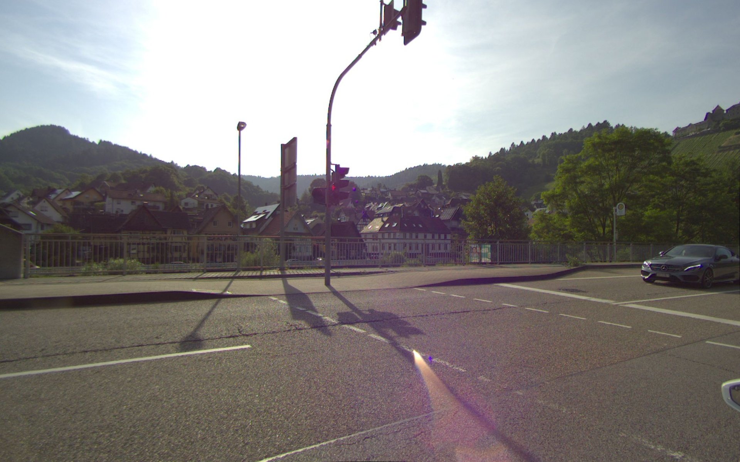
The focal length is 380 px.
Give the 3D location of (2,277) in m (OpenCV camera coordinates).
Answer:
(-9.63, 1.09, 9.87)

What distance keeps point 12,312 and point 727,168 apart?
61.1 meters

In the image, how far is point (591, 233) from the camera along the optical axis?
31.7 metres

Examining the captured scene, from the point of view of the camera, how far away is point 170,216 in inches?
2686

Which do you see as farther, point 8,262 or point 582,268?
point 582,268

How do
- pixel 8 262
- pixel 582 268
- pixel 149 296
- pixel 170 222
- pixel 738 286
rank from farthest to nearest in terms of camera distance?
pixel 170 222, pixel 582 268, pixel 738 286, pixel 8 262, pixel 149 296

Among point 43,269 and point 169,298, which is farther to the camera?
point 43,269

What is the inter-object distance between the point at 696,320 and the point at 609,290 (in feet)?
12.0

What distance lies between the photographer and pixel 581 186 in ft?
111

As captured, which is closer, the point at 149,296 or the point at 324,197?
the point at 149,296

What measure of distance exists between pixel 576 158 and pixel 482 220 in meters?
12.1

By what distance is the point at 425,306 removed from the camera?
25.4 ft

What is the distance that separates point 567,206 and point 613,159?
4521mm

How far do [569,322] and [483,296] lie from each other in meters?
2.73

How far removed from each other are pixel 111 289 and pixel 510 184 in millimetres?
24115

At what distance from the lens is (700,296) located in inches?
395

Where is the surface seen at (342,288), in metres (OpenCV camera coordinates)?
(-0.82, 1.39, 10.14)

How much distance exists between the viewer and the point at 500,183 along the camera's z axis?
1048 inches

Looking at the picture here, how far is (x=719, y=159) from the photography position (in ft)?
147

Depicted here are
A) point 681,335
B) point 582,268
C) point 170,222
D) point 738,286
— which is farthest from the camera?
point 170,222

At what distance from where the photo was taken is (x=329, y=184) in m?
10.8

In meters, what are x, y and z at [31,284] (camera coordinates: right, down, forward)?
(-7.73, 1.10, 8.60)

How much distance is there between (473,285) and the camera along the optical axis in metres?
11.2
